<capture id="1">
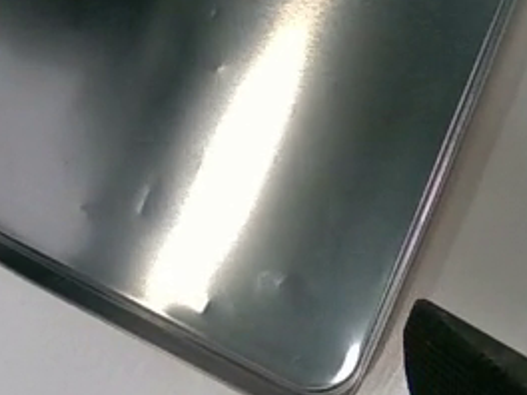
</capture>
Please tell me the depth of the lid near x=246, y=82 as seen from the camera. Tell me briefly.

Its depth is about 24.0 cm.

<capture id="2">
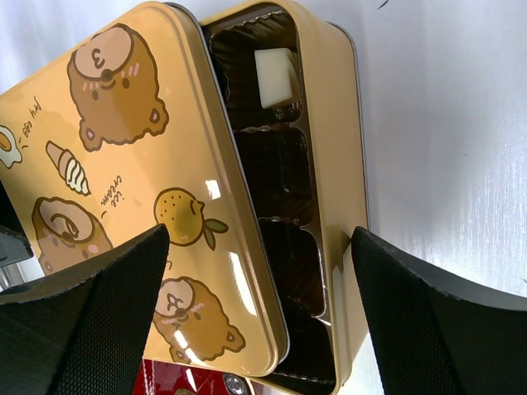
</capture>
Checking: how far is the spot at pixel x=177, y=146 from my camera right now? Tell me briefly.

The depth is 13.0 cm.

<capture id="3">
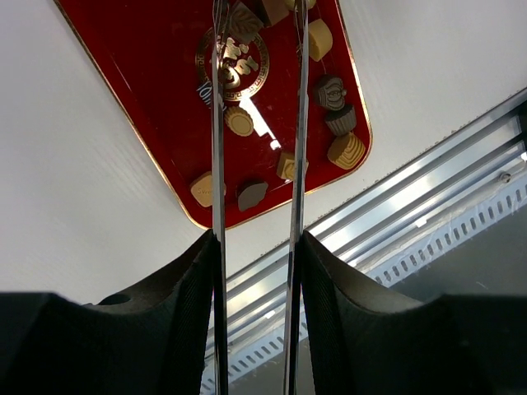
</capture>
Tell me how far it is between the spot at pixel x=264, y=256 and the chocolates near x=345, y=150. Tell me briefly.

Close to 13.3 cm.

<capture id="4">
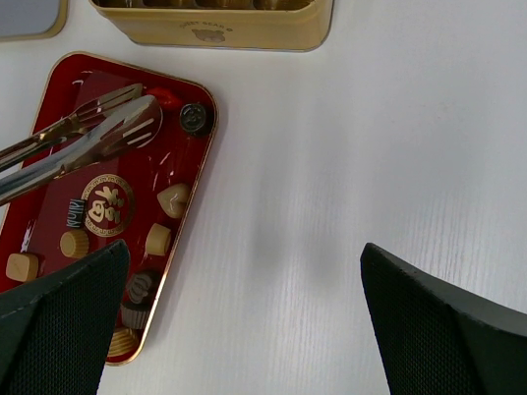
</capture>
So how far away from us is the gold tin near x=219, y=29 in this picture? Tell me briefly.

Close to 29.2 cm.

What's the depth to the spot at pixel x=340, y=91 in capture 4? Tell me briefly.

Maybe 30.1 cm.

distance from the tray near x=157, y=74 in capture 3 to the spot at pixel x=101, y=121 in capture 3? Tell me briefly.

They're about 5.6 cm apart.

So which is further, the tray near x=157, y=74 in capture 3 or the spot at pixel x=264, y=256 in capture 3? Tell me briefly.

Probably the spot at pixel x=264, y=256 in capture 3.

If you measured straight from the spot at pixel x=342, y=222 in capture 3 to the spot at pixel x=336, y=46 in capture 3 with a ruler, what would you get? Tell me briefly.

My estimate is 16.3 cm.

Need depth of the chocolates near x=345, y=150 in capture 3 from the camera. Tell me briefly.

Close to 26.0 cm.

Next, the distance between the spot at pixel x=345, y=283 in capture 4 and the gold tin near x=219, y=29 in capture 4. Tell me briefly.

About 21.4 cm apart.

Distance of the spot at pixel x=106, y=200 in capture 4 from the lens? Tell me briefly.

33.6 cm or so.

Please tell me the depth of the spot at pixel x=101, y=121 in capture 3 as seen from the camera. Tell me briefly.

Depth: 24.3 cm.

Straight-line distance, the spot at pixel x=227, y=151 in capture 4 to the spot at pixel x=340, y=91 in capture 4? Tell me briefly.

Best guess: 10.0 cm.

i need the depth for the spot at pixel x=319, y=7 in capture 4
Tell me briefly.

25.8 cm.

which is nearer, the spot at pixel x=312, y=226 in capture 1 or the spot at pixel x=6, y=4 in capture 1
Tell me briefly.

The spot at pixel x=312, y=226 in capture 1 is nearer.

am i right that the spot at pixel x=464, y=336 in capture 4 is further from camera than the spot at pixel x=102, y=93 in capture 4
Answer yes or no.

no

